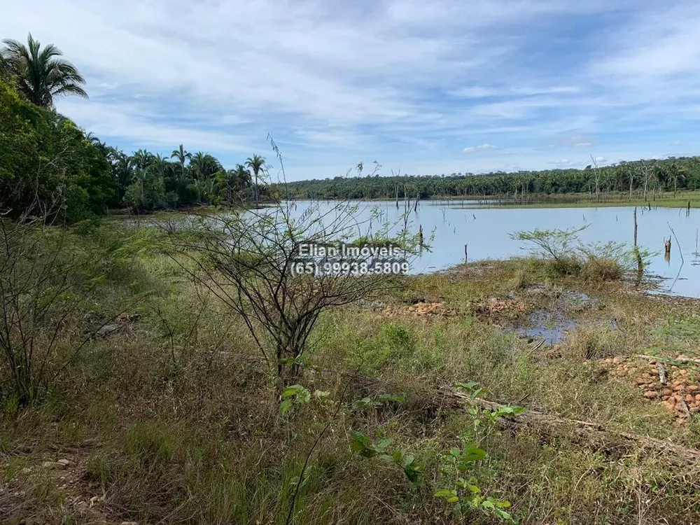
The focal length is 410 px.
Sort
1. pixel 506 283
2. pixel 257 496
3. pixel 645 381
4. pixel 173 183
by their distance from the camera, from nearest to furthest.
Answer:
pixel 257 496 < pixel 645 381 < pixel 506 283 < pixel 173 183

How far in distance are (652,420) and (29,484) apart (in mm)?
4180

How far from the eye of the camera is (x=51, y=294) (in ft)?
10.1

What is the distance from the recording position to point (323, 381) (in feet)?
10.9

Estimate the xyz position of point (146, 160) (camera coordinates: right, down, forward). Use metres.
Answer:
(-15.56, -7.80, 31.67)

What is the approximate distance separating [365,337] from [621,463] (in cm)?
315

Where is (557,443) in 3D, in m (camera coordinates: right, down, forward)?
(1.40, 1.22, 2.79)

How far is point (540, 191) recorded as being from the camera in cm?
6253

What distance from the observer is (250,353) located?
149 inches

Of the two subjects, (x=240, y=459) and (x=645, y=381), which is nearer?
(x=240, y=459)

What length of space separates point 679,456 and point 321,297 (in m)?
2.47

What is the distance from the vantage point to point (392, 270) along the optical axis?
3.62m

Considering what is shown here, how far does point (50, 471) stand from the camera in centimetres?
193

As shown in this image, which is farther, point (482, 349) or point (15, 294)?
point (482, 349)

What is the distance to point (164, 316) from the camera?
4492mm

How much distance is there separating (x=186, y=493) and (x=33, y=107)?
16411 millimetres

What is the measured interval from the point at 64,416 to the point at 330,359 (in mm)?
2151

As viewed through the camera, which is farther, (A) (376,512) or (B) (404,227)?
(B) (404,227)

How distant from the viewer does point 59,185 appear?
3557mm

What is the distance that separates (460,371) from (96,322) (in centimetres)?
366

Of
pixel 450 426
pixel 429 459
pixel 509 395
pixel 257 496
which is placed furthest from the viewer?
pixel 509 395

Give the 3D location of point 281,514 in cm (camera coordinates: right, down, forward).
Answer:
(-29, 107, 175)

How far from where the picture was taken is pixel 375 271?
3.46m
